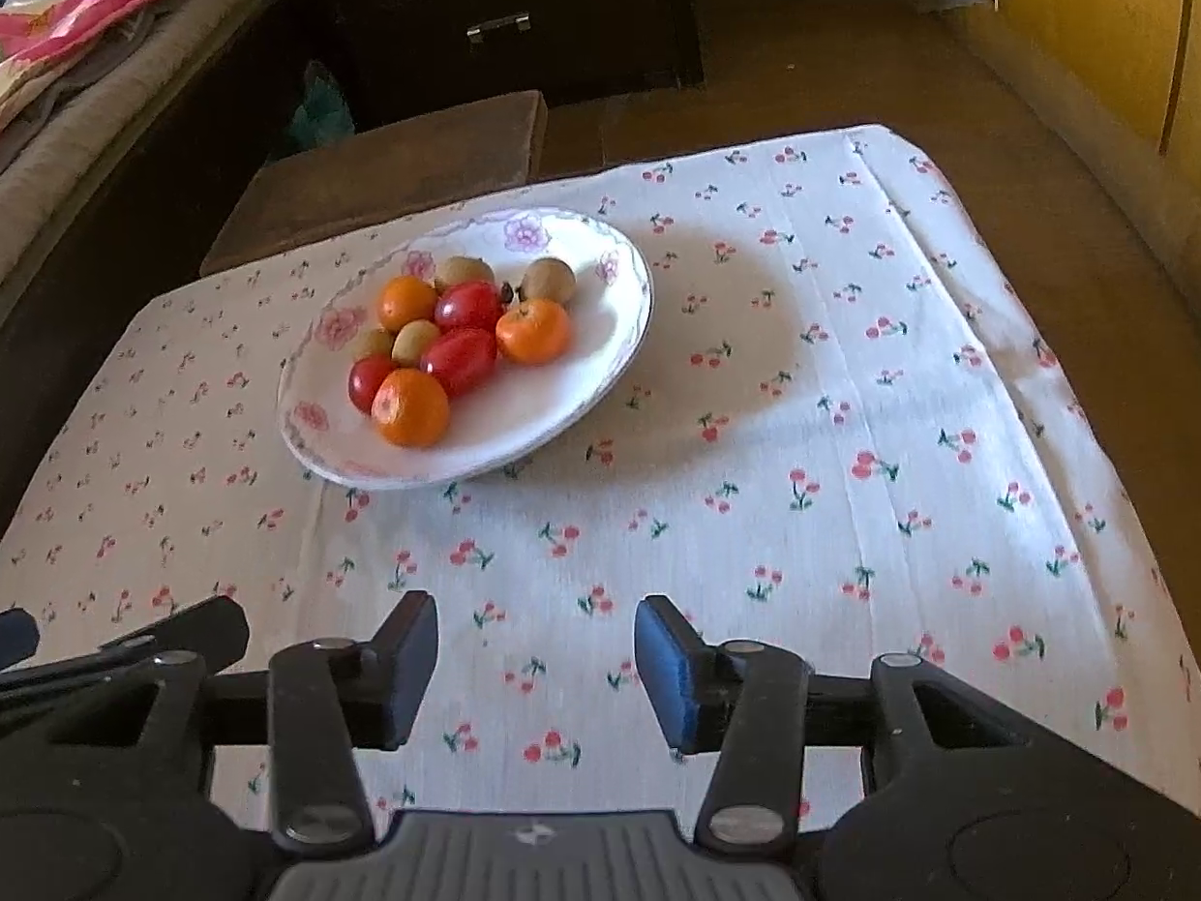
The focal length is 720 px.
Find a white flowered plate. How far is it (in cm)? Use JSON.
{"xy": [518, 410], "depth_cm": 31.8}
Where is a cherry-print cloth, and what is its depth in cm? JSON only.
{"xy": [846, 454], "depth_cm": 26.0}
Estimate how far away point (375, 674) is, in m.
0.096
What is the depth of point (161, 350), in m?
0.469
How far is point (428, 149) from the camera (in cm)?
52.6
